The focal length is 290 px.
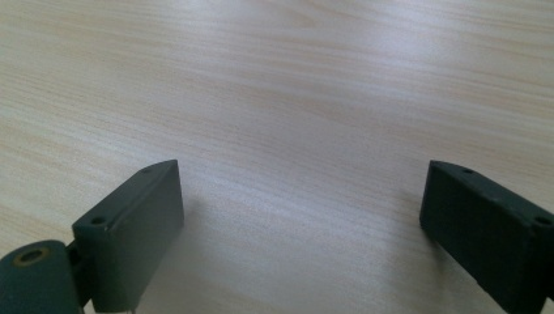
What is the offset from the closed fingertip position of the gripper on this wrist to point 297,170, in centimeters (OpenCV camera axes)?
(-0.1, -0.1, -0.3)

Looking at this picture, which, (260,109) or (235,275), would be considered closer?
(235,275)

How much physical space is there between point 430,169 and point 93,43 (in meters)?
0.160

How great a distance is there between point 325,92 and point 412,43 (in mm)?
56

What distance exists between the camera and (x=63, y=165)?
4.31 inches

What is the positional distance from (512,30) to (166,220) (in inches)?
7.39

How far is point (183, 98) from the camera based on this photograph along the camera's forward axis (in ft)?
0.411

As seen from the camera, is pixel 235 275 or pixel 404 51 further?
pixel 404 51

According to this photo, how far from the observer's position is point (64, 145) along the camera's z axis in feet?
0.373

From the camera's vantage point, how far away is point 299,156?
112 mm

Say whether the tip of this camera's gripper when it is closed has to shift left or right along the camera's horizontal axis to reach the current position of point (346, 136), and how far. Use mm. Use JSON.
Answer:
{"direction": "right", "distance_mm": 20}

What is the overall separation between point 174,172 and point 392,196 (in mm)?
76

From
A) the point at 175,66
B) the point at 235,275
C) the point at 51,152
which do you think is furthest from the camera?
the point at 175,66

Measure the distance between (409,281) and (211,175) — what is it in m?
0.077

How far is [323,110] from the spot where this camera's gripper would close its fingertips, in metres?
0.030

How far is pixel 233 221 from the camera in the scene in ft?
0.328

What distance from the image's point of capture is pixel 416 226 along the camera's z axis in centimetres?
9.9

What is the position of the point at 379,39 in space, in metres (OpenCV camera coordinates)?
(0.052, -0.059, 0.143)

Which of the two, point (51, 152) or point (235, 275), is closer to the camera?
point (235, 275)

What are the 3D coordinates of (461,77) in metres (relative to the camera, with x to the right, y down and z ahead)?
(0.087, -0.037, 0.132)

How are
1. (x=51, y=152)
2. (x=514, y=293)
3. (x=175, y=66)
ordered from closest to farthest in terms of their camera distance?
1. (x=514, y=293)
2. (x=51, y=152)
3. (x=175, y=66)

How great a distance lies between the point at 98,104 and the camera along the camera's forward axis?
12.4cm

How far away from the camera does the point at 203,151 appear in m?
0.113

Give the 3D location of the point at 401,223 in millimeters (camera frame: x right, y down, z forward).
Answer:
(44, 23, 100)

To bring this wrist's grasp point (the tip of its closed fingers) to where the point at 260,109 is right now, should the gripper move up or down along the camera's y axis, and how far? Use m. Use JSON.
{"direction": "up", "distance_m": 0.027}

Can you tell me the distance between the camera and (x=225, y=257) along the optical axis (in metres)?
0.094

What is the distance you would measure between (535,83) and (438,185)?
0.098 meters
